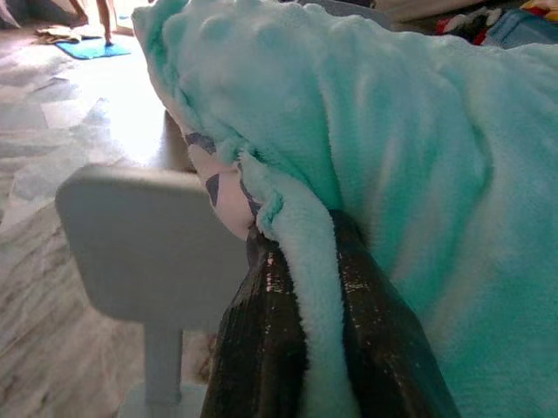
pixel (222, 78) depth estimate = 10.4cm.
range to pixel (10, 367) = 78.3cm.
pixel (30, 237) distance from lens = 104.0cm.
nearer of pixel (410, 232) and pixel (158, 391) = Pixel (410, 232).
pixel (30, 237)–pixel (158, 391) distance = 86.6cm.
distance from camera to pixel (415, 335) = 6.0cm.
